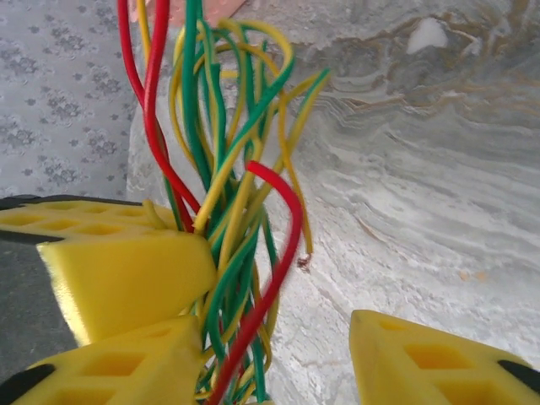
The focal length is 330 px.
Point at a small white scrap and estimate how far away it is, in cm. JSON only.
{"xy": [428, 34], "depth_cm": 17.6}
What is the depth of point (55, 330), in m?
0.08
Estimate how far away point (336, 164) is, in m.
0.22
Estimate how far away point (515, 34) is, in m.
0.15
